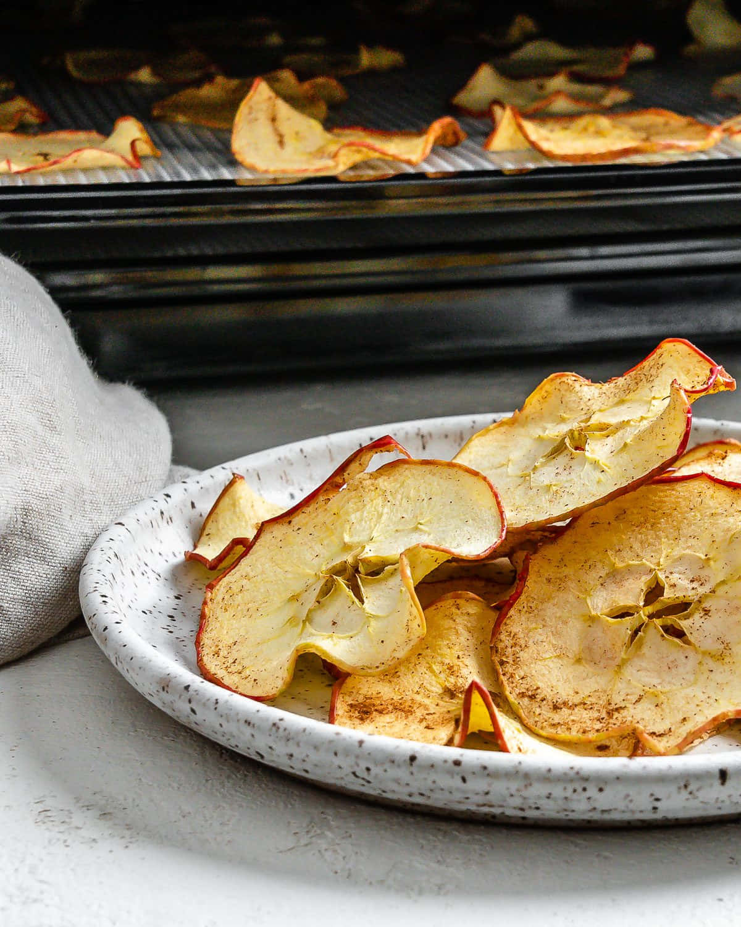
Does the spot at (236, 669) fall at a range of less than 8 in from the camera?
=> nope
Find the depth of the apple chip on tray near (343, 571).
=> I'd estimate 31.2 cm.
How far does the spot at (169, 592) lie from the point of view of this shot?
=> I'd estimate 35.3 cm.
